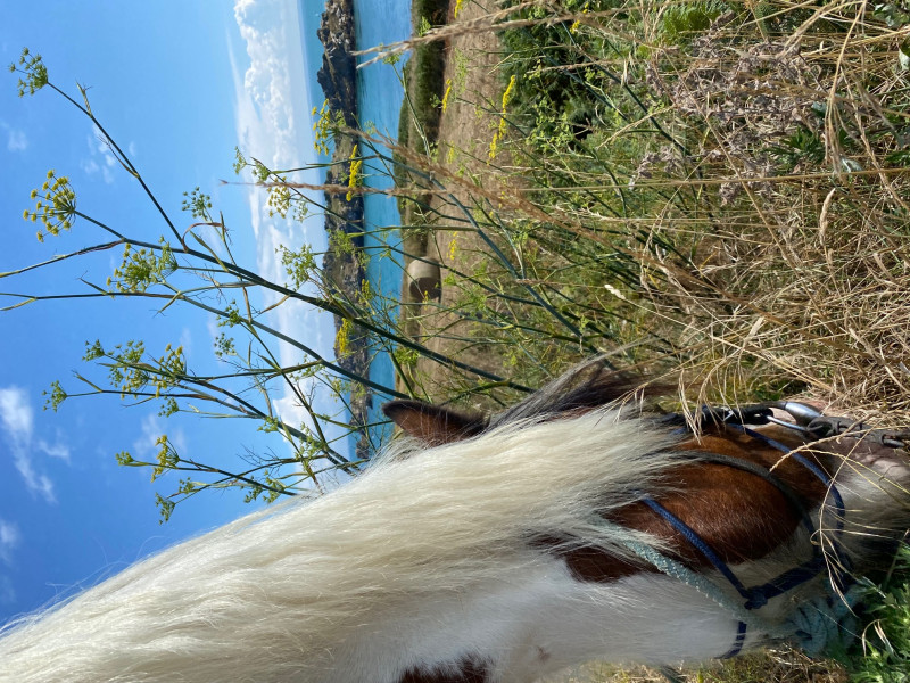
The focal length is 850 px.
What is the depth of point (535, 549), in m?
0.852
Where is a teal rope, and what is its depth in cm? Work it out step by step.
Position in the image: (797, 628)
Opposite edges: (595, 524), (852, 638)
Size in the image = √((852 - 595)² + (638 - 524)²) = 281 px
True size ≈ 32.0 cm
Depth = focal length · true size / size in the image = 850 · 32.0 / 281 = 96.8 cm
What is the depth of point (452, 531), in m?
0.824
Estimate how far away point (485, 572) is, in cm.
82.4
